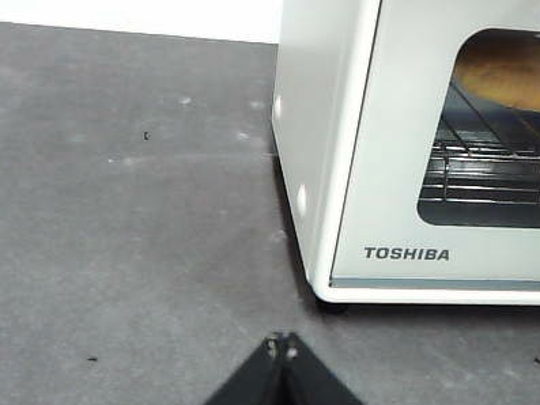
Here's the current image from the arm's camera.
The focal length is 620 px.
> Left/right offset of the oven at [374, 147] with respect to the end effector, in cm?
3.7 to the right
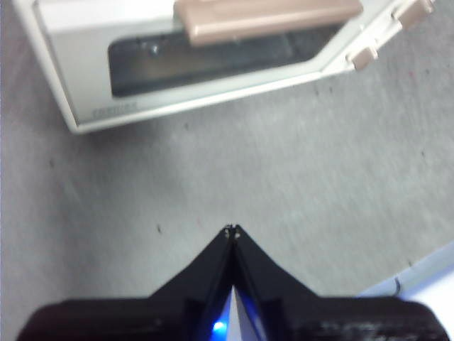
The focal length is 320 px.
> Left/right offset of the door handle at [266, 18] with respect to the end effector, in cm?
2.1 to the right
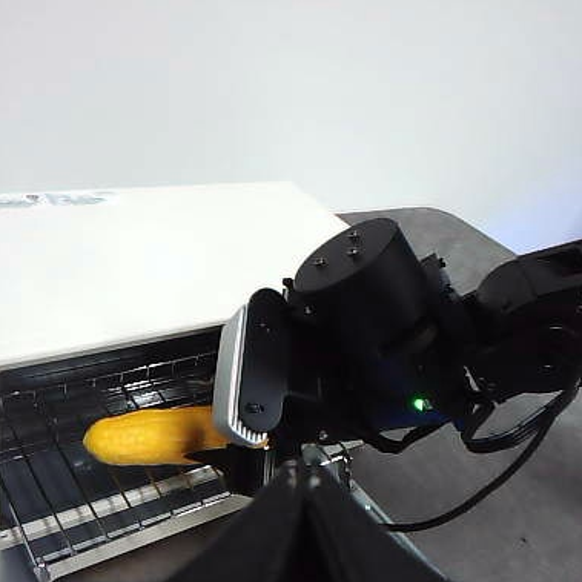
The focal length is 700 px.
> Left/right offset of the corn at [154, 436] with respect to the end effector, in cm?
9.0 to the left
